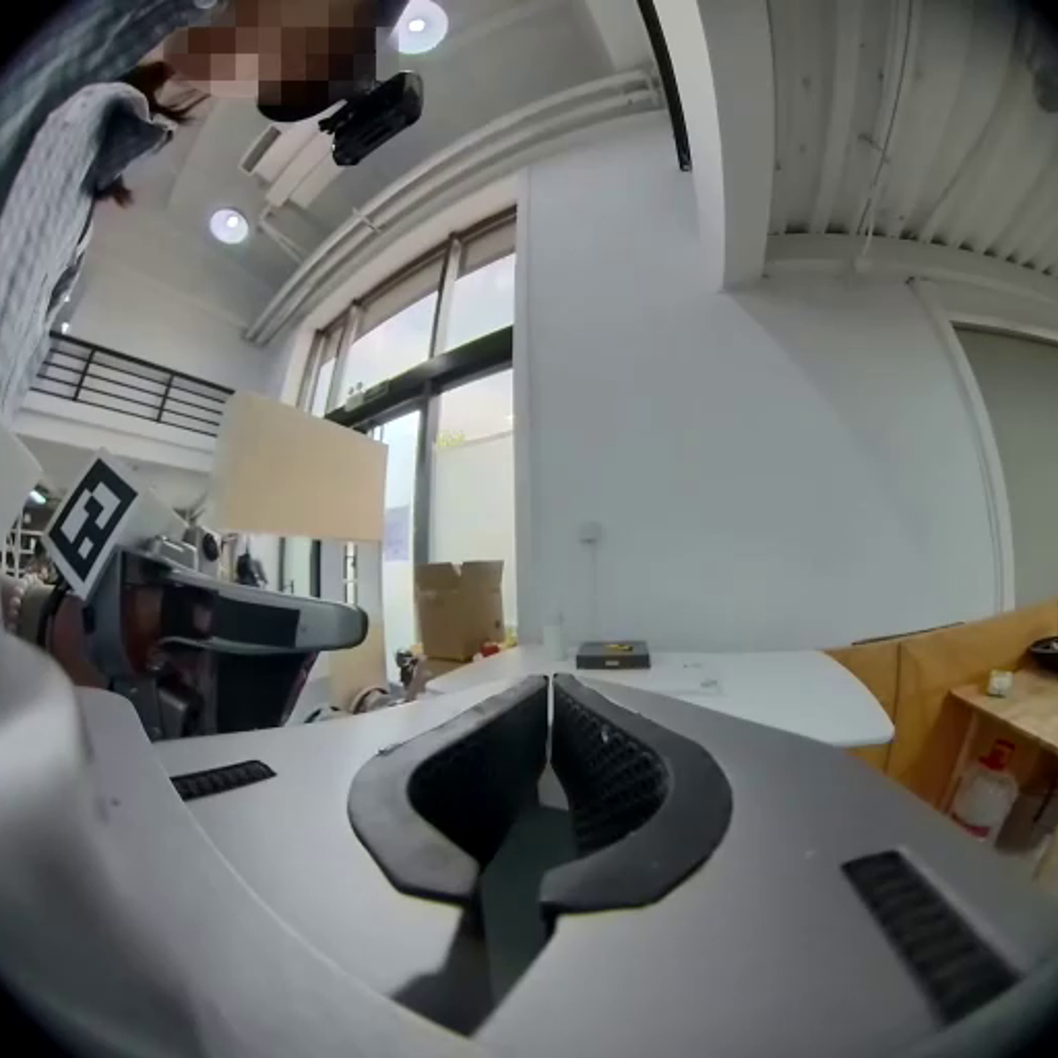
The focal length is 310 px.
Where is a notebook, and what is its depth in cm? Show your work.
Location: (612, 656)
Endpoints: (575, 656), (649, 656)
Size in pixels = 649 − 575 = 74 px
Actual size ≈ 23.7 cm
Depth = focal length × actual size / size in pixels = 310 × 23.7 / 74 = 99.3 cm
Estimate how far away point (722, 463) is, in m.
1.173
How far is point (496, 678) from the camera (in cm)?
90.3
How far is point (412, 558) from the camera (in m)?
2.193
